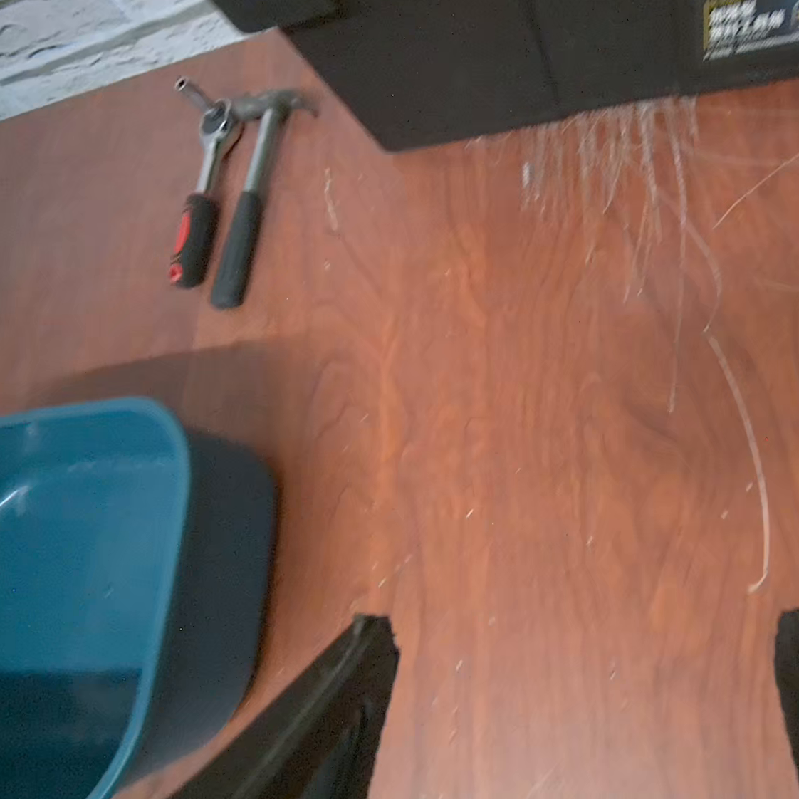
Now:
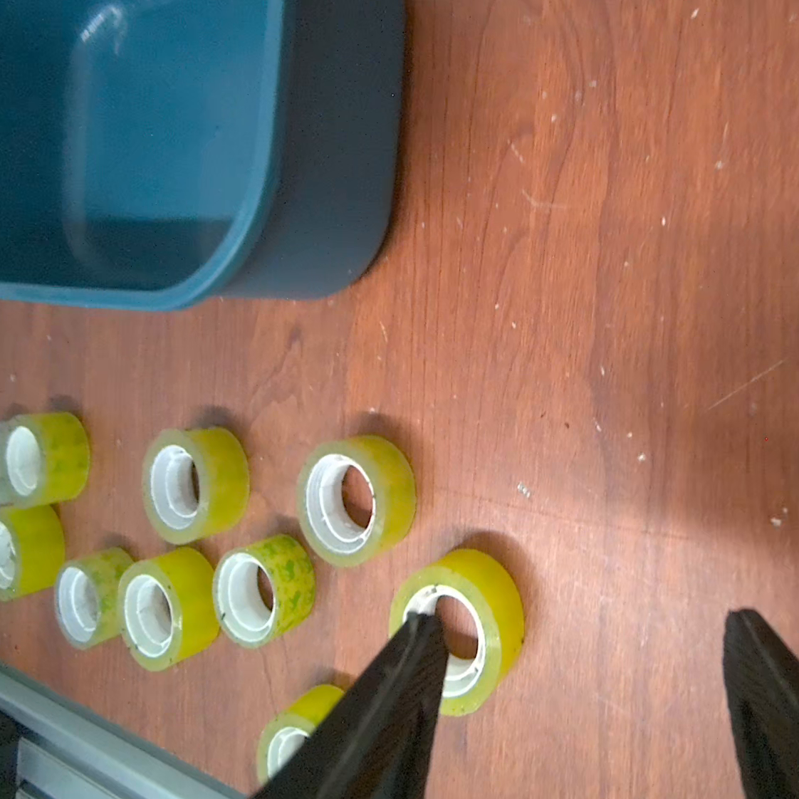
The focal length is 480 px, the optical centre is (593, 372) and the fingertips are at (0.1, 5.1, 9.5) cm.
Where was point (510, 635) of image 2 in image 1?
out of view
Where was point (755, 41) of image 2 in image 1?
[507, 534]
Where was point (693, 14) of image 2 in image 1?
[469, 514]
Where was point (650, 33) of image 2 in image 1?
[443, 525]
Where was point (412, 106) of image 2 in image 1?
[278, 570]
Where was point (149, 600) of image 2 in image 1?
out of view
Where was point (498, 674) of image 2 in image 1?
out of view
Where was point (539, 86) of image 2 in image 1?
[371, 559]
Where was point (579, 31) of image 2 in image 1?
[398, 520]
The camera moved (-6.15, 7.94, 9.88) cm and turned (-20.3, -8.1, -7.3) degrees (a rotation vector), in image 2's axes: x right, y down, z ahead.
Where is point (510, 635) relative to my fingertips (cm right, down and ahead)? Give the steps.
Match in image 1: out of view, so can't triangulate
Estimated depth: about 16.7 cm
Right of the camera: about -2.9 cm
Down from the camera: about 8.5 cm
From the fingertips = (right, down, depth) - fingertips = (-2.9, 8.5, 16.7) - (0.1, 5.1, 9.5) = (-3.0, 3.4, 7.2) cm
Between the fingers? no
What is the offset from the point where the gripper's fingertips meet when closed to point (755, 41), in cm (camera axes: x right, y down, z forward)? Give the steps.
Match in image 1: (507, 534)
Lens distortion: small, but non-square pixels can throw off triangulation
Estimated depth: about 14.8 cm
Right of the camera: about 5.0 cm
Down from the camera: about -9.5 cm
From the fingertips = (right, down, depth) - fingertips = (5.0, -9.5, 14.8) - (0.1, 5.1, 9.5) = (4.9, -14.6, 5.3) cm
Between the fingers? no
